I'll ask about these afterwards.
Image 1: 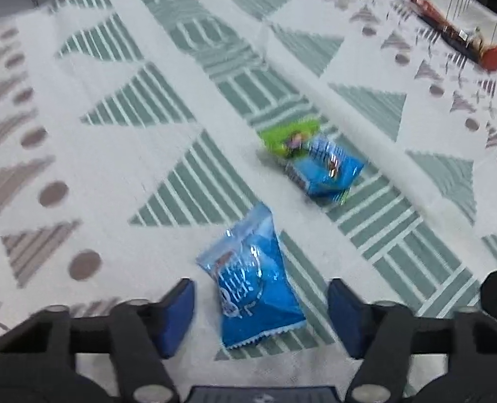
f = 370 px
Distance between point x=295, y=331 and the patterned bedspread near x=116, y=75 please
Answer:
214 mm
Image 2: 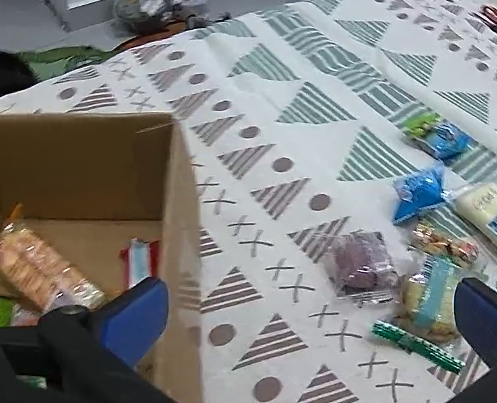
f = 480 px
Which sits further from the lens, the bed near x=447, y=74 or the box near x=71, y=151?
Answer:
the bed
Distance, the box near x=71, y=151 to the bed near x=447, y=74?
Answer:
430 mm
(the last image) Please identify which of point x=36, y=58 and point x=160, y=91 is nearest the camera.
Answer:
point x=160, y=91
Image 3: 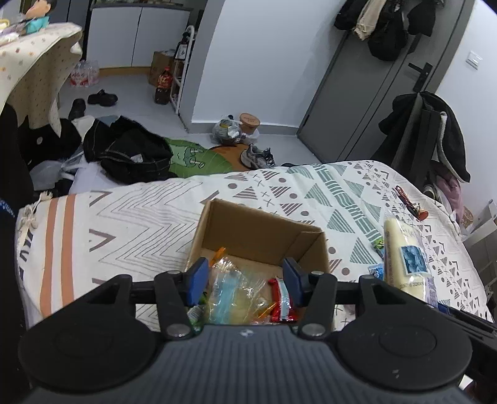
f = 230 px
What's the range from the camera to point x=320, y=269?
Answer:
264 mm
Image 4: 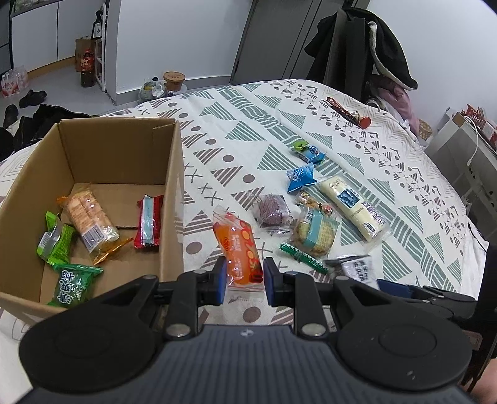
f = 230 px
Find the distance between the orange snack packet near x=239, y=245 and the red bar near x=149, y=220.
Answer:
120 mm
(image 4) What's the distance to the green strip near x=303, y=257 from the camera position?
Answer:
255 mm
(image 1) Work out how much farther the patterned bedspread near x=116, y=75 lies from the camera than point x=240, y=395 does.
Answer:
193 mm
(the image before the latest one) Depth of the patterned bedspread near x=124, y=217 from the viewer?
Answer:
315 mm
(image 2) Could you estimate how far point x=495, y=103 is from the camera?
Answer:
491 mm
